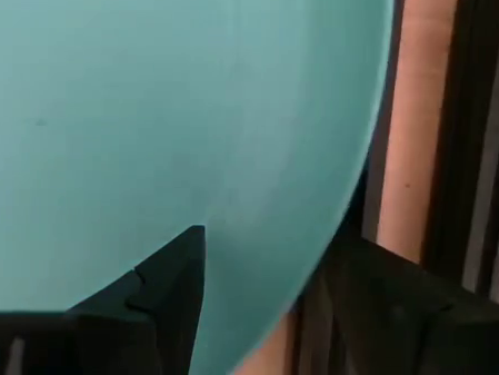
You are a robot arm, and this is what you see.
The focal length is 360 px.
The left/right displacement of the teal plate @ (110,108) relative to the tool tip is 5 cm left.
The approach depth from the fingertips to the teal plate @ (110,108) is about 1 cm.
